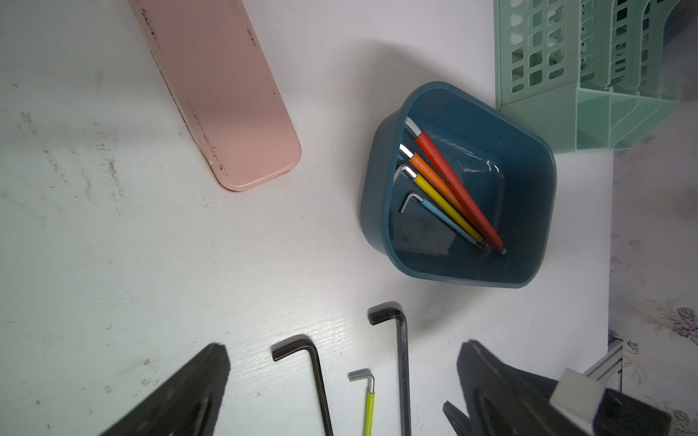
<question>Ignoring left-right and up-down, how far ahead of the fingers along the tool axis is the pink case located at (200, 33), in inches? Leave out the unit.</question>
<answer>5.6</answer>
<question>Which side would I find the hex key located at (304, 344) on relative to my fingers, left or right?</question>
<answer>left</answer>
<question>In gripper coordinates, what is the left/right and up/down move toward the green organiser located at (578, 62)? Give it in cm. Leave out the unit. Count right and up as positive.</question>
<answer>[25.5, 10.7]</answer>
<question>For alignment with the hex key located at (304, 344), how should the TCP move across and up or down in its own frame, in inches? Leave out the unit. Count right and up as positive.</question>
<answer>[-1.6, -5.0]</answer>
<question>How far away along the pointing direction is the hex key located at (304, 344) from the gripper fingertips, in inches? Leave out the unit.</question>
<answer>3.9</answer>
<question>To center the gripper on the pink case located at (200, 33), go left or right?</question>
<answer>left</answer>
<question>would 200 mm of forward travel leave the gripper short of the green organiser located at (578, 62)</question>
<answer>yes</answer>
